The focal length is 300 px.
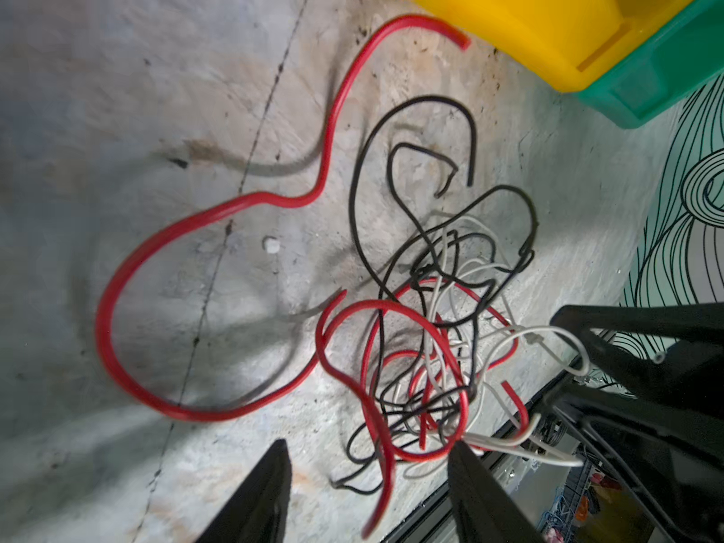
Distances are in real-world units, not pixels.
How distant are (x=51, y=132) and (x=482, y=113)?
0.513ft

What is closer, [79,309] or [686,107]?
[79,309]

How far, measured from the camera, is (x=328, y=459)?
143 millimetres

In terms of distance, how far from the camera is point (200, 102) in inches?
3.08

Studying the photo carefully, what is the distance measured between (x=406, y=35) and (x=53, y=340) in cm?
13.4

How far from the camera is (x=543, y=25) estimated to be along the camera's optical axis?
0.333 feet

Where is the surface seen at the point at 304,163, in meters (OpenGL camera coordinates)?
(-0.018, 0.032, -0.099)

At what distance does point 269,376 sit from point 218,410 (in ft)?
0.06

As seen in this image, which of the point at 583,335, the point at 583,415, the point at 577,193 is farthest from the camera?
the point at 577,193

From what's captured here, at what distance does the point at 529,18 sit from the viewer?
9.7cm

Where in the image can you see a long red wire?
(138, 263)

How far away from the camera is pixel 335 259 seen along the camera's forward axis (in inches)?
4.59

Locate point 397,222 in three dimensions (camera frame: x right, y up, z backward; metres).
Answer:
(0.016, 0.020, -0.133)

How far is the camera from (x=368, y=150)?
11.4 centimetres

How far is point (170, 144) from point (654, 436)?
178 mm

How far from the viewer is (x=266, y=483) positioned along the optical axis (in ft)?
0.23

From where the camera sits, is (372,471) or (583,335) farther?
(372,471)

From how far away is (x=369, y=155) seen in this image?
0.11 m
